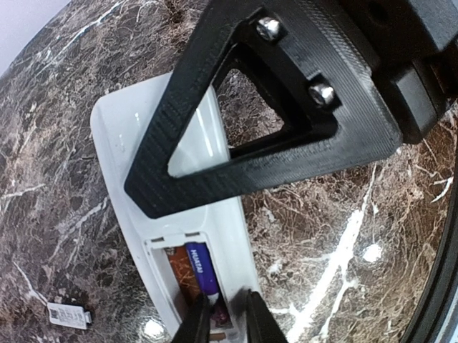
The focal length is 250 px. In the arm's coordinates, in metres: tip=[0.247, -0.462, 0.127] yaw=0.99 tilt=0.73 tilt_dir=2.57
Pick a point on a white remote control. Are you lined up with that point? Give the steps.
White remote control: pixel (129, 153)
Where the gripper would land if lowered vertically: (228, 302)
Error right in the picture ≈ -0.032 m
Error up in the picture ≈ 0.054 m
Picture right, in the arm's axes = (cos(yaw), sin(yaw)) = (cos(0.99), sin(0.99)) = (0.549, 0.836)
Picture up, in the arm's axes = (-sin(yaw), cos(yaw)) = (-0.836, 0.549)
Move = error right × picture right + error up × picture up = -0.032 × (0.549, 0.836) + 0.054 × (-0.836, 0.549) = (-0.063, 0.003) m
Goal = tip + move = (0.247, -0.462) + (-0.063, 0.003) = (0.184, -0.459) m
Distance to move = √((-0.063)² + 0.003²) = 0.063 m
Lined up (within 0.02 m)? 0.063 ≥ 0.02, so no
